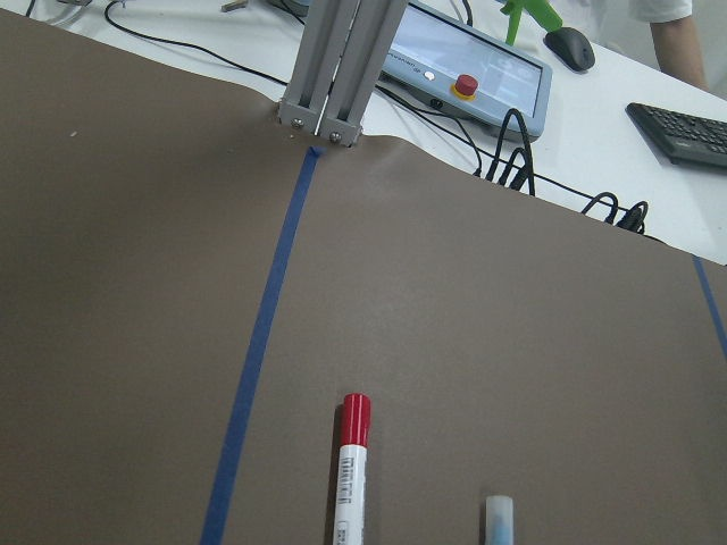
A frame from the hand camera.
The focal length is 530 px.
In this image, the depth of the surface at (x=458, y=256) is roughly 426 millimeters.
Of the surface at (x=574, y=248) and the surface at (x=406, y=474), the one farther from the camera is the surface at (x=574, y=248).
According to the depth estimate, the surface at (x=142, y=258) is 331 millimeters from the camera.
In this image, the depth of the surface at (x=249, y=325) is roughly 329 millimeters.
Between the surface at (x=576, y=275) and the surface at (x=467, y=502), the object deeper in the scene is the surface at (x=576, y=275).
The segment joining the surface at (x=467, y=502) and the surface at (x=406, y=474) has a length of 40 millimeters.
